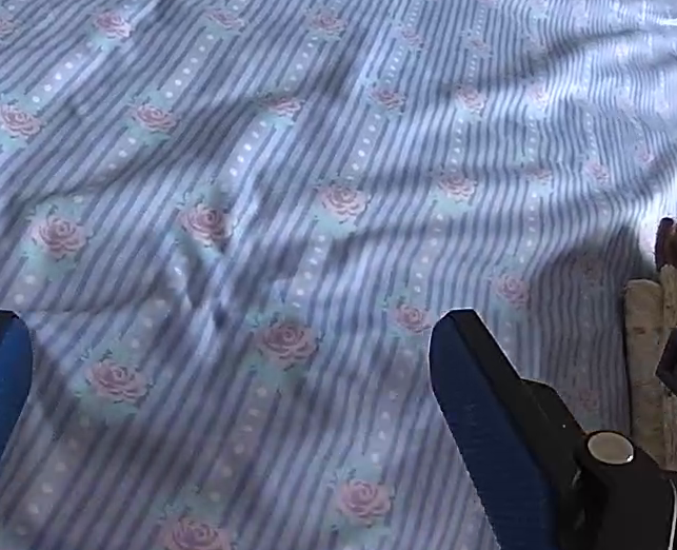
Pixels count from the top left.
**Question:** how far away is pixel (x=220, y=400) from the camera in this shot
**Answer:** 23.5 cm or so.

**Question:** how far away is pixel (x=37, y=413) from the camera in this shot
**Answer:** 20.6 cm or so.

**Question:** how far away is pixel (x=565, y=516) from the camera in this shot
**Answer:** 7.5 cm or so.

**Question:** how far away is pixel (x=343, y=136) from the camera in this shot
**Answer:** 33.3 cm or so.

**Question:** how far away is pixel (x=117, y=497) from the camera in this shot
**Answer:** 20.5 cm or so.

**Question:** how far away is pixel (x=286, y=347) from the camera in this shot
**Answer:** 25.8 cm or so.

